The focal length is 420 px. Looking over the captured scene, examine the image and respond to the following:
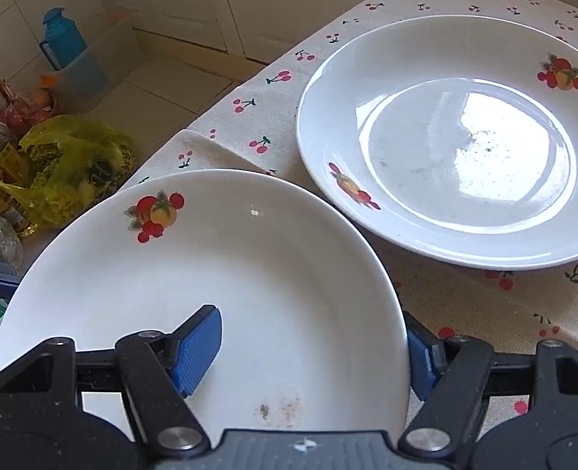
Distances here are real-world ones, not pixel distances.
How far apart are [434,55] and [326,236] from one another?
0.16 metres

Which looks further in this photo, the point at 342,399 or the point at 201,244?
the point at 201,244

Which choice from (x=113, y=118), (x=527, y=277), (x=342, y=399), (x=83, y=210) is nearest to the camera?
(x=342, y=399)

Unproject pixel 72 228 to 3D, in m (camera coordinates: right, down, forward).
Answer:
(-0.098, -0.002, 0.173)

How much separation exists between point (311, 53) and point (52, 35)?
136.1 centimetres

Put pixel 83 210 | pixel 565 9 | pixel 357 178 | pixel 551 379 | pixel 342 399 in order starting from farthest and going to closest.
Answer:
pixel 83 210, pixel 565 9, pixel 357 178, pixel 342 399, pixel 551 379

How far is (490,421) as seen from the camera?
0.436 ft

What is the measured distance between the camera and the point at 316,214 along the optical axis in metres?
0.15

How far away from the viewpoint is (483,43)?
0.23m

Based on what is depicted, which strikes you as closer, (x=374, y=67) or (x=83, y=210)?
(x=374, y=67)

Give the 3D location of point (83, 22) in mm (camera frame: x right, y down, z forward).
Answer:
(-816, -822, 1358)

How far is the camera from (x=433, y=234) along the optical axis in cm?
17.7

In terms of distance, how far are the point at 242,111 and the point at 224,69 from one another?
108.0cm

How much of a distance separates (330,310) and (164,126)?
1.18 metres

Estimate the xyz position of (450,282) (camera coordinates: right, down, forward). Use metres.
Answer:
(0.069, 0.021, 0.170)

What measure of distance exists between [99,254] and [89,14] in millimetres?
1692

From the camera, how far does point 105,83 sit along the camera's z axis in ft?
4.55

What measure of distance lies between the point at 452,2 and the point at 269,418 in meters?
0.34

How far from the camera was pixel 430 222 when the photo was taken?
0.19 metres

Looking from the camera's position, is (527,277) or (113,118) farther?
(113,118)

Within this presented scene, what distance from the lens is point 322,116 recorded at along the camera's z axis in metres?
0.21

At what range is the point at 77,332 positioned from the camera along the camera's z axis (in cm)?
16.6

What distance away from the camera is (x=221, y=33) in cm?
110.5
